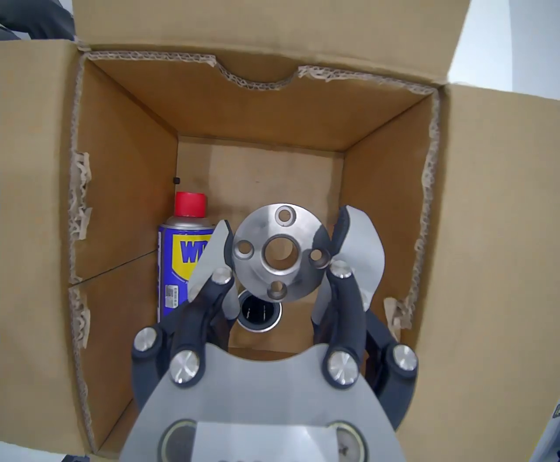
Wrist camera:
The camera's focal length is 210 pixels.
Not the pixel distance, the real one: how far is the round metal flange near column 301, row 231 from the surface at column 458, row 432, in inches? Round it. Around 8 inches, point to point.
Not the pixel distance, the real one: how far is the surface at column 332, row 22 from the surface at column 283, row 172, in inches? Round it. Around 7 inches, point to point.
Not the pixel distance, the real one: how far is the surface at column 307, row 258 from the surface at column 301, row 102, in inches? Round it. Around 5 inches, point to point.
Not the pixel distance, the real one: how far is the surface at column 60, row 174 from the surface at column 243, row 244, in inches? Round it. Around 5 inches, point to point.
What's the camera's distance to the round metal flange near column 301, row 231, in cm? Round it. Estimated at 11 centimetres.
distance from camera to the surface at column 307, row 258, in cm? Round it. I'd say 11 centimetres.
